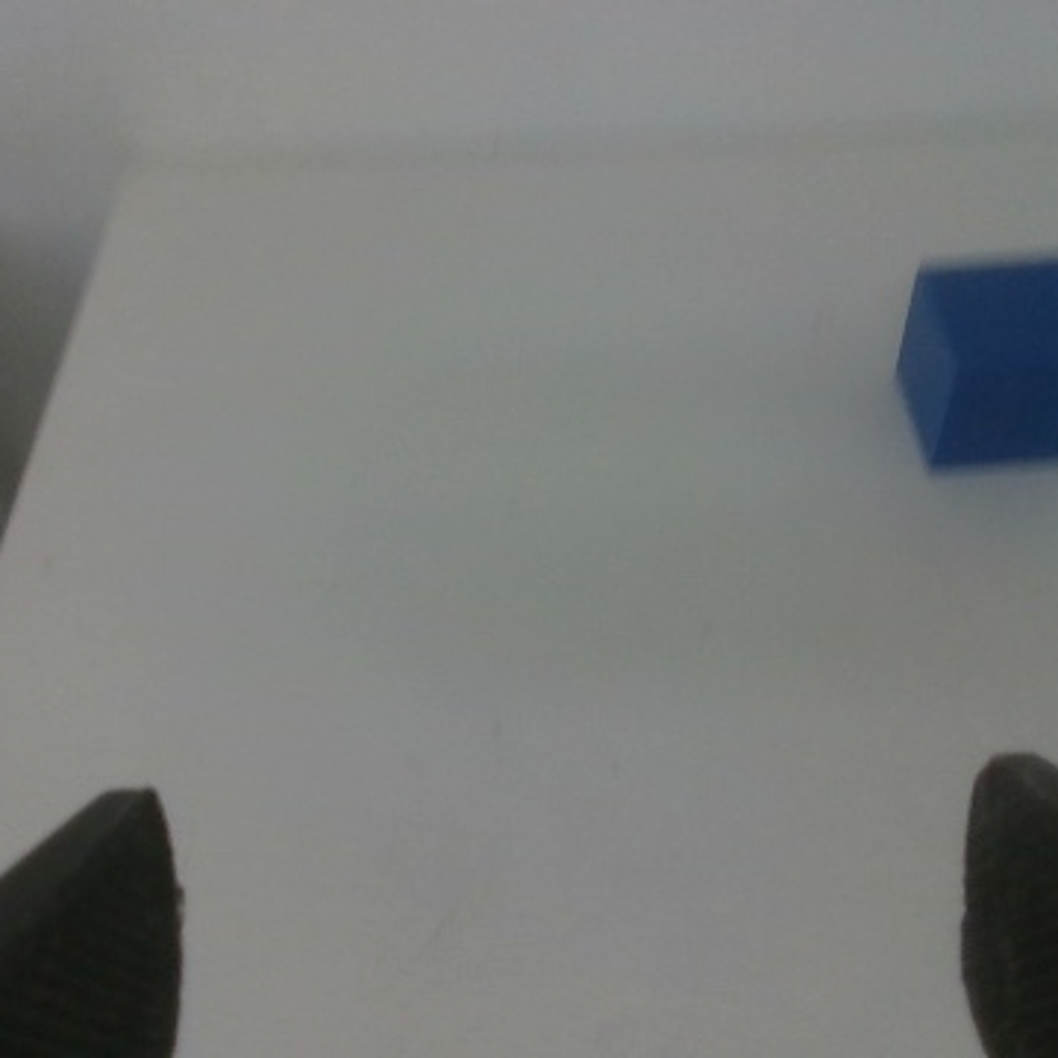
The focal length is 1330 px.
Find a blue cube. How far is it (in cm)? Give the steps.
Pixel: (1012, 357)
Edge pixels: (999, 262), (1013, 461)
Span in pixels = sqrt((1013 - 999)^2 + (461 - 262)^2) = 199 px
True span ≈ 6.5 cm
Distance from the camera = focal length * true span / span in pixels = 1330 * 6.5 / 199 = 43.4 cm
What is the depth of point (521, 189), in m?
0.571
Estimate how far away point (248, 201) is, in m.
0.578
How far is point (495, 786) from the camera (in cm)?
38.4
